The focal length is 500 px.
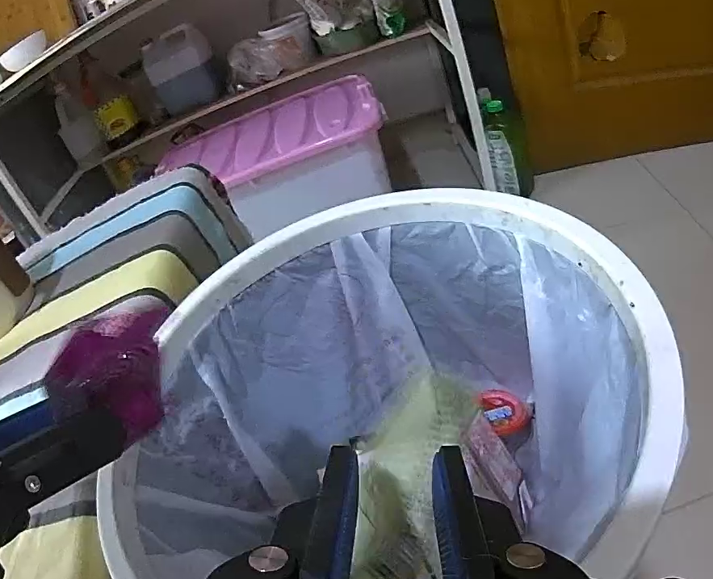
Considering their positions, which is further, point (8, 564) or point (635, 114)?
point (635, 114)

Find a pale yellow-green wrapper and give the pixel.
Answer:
(394,442)

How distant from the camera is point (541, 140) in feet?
3.55

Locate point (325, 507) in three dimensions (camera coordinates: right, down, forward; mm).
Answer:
(-6, 43, 91)

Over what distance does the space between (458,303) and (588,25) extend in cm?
96.3

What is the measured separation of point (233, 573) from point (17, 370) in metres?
0.33

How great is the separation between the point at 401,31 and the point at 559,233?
1045mm

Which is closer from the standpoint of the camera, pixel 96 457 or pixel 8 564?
pixel 96 457

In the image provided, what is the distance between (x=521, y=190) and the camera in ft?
3.52

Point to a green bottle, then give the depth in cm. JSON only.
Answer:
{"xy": [503, 143], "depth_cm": 99.4}

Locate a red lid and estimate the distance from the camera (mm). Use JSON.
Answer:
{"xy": [505, 412], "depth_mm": 301}

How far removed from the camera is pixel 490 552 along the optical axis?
74 mm

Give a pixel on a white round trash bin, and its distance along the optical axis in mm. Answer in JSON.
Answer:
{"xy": [658, 362], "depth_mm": 140}

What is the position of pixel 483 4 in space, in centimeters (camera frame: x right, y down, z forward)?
(26.6, -64.1, 94.9)

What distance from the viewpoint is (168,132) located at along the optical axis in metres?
1.23

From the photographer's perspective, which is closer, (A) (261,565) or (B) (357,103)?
(A) (261,565)

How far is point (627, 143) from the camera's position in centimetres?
107.0

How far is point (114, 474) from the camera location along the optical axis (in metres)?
0.19

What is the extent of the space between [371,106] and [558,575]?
3.097ft

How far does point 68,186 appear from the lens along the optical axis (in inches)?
45.15

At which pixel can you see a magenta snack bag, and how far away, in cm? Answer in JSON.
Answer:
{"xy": [111, 375], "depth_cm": 14.5}

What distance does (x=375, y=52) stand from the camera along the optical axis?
3.963 feet
